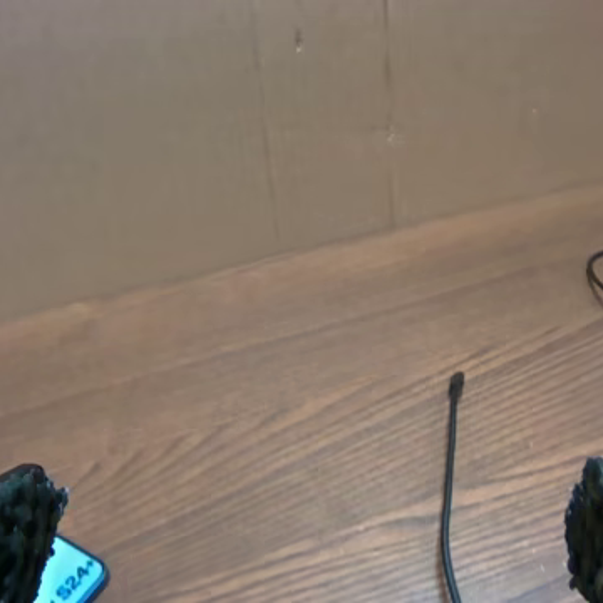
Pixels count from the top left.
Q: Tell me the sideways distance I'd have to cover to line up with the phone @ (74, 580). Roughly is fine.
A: 0.14 meters left, approximately.
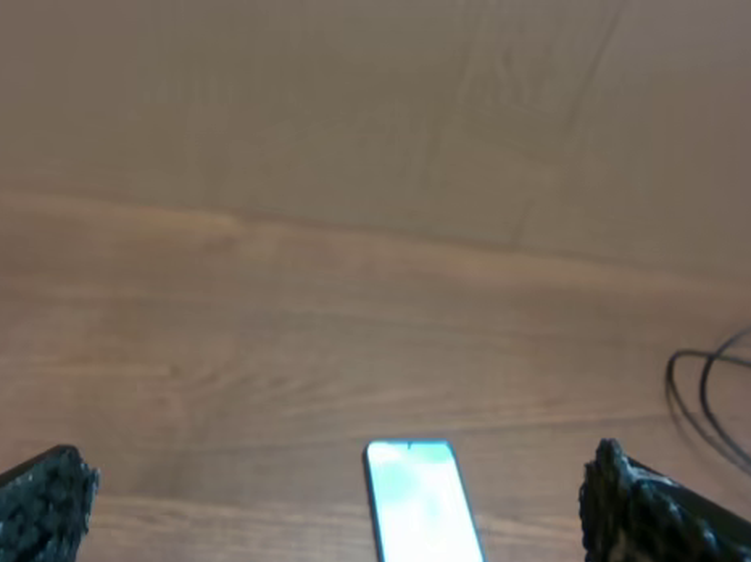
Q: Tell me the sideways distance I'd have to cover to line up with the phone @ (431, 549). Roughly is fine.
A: 0.06 meters right, approximately.
